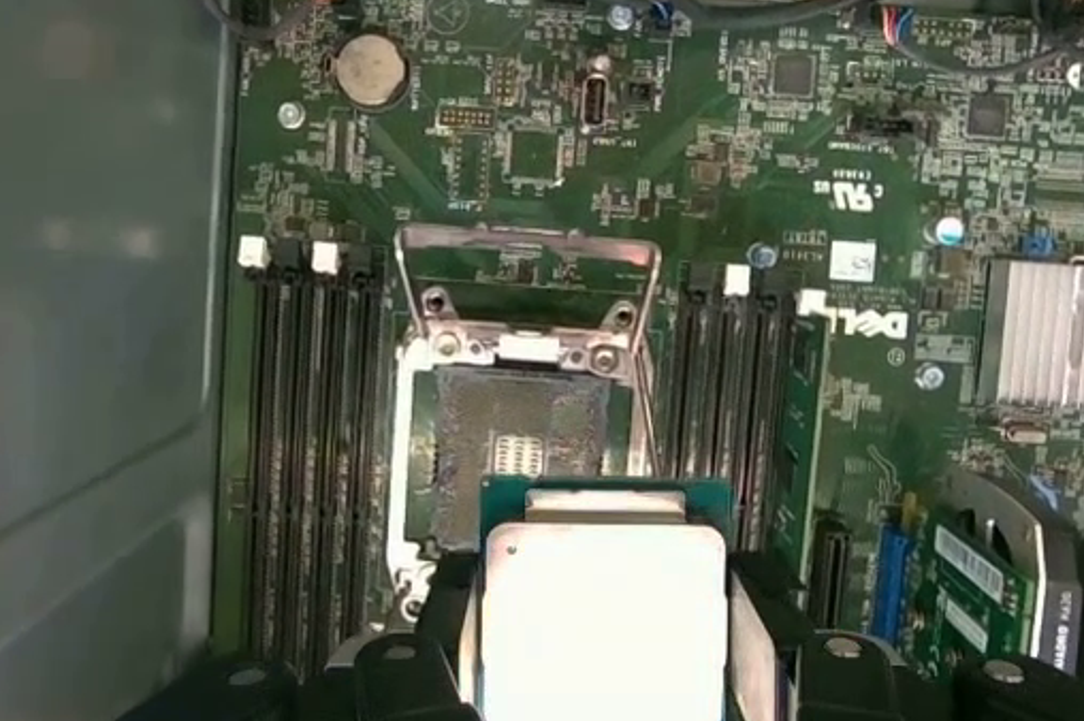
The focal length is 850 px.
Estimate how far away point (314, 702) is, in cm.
10.5
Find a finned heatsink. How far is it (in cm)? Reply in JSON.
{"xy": [1067, 325], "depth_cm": 24.3}
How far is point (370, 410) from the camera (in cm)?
25.5
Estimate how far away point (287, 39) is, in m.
0.251
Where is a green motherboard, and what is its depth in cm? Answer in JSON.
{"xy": [794, 154], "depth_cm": 25.1}
